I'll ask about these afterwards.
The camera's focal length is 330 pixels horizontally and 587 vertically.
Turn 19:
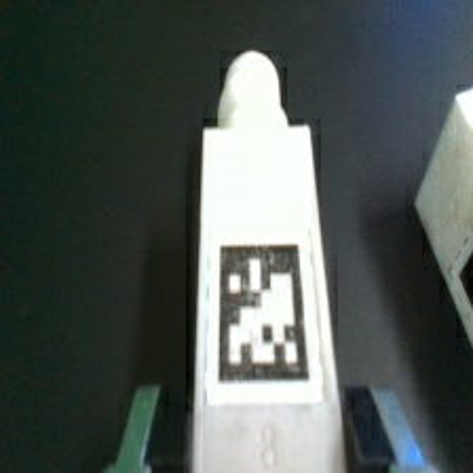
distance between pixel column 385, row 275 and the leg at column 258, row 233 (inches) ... 2.3
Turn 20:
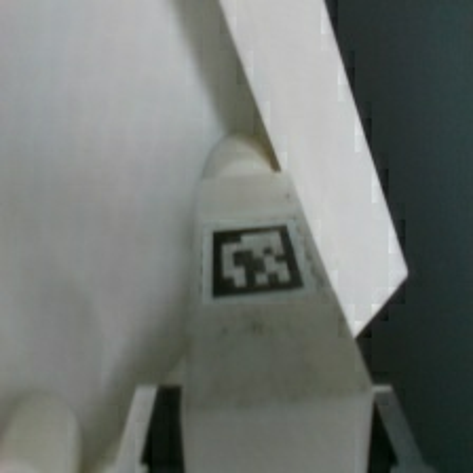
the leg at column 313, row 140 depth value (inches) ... 4.5
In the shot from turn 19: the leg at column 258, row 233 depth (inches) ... 3.0
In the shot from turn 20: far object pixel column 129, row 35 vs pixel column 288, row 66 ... pixel column 129, row 35
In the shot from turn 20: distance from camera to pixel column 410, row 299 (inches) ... 6.4
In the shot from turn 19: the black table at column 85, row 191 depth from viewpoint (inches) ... 5.0
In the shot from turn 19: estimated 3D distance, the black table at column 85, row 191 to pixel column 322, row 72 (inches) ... 4.0
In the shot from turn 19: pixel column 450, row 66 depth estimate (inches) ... 5.8
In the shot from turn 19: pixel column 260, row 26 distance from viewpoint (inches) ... 6.2
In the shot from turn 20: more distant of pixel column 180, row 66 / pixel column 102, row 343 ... pixel column 102, row 343
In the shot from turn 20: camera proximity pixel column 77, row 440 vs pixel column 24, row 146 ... pixel column 24, row 146
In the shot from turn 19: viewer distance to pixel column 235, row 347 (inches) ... 2.9
